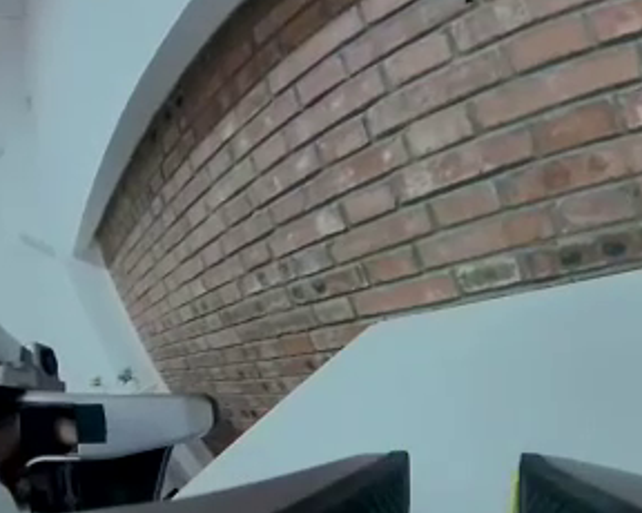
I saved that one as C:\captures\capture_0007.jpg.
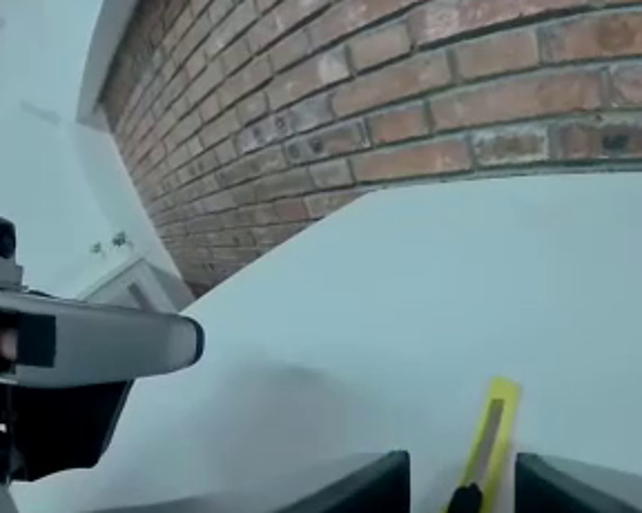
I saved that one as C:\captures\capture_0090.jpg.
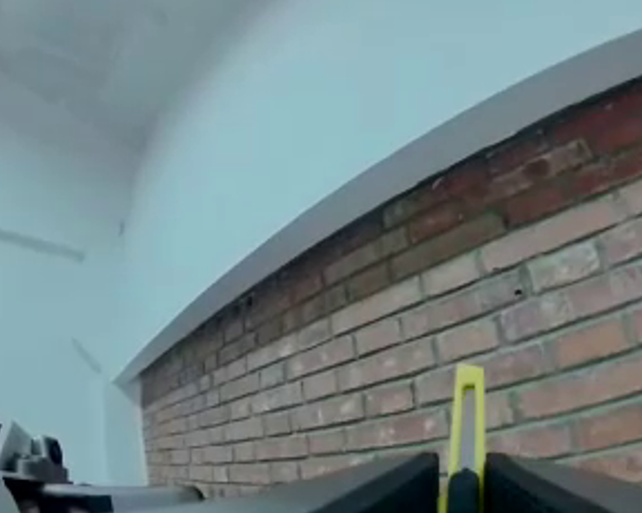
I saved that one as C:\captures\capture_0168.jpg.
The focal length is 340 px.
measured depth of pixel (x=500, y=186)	50 cm
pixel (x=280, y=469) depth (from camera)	76 cm
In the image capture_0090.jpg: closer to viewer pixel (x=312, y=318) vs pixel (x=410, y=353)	Pixel (x=410, y=353)
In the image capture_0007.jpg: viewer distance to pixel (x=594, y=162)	32 cm
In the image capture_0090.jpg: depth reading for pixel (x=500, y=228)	27 cm
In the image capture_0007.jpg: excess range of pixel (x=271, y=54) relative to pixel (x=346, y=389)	23 cm
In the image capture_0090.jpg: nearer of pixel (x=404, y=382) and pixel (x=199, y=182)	Pixel (x=404, y=382)
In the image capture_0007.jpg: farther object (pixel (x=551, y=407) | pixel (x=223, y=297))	Pixel (x=223, y=297)
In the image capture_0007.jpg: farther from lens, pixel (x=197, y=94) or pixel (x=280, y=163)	Pixel (x=197, y=94)
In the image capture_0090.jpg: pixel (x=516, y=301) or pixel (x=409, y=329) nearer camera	Pixel (x=516, y=301)
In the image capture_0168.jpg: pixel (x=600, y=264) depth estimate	34 cm
